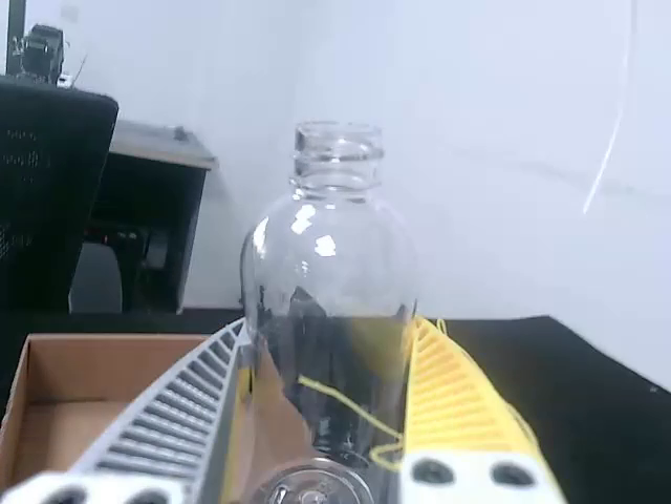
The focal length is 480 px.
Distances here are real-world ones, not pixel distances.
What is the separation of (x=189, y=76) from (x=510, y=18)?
2.843 ft

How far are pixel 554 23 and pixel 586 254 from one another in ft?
1.01

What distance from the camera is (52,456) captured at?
11.66 inches

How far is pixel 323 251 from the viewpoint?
0.311ft

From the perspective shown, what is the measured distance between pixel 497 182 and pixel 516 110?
4.01 inches

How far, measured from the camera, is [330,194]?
9.6cm

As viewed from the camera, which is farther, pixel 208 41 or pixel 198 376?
pixel 208 41

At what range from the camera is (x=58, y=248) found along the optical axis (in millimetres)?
423

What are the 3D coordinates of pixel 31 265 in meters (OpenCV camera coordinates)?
(-0.261, 0.017, 0.429)

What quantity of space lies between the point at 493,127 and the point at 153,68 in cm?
93.5

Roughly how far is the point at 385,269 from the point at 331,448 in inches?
1.61

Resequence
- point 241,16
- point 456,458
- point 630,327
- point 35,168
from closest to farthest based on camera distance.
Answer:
point 456,458 → point 35,168 → point 630,327 → point 241,16

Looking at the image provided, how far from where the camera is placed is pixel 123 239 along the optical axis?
1.39 m

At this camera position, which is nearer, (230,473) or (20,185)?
(230,473)

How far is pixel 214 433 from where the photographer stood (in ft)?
0.29

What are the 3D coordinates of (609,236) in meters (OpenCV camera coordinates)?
(0.348, -0.011, 0.582)

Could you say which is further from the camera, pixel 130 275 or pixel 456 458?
pixel 130 275

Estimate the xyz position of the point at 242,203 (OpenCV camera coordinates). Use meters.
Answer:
(-0.243, -0.129, 1.437)

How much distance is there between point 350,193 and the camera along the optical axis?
9.6 centimetres

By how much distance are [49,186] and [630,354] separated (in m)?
0.63

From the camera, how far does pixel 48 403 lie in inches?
13.10

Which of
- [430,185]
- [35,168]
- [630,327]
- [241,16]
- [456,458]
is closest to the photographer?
[456,458]

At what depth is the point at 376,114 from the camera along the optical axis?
0.92 metres
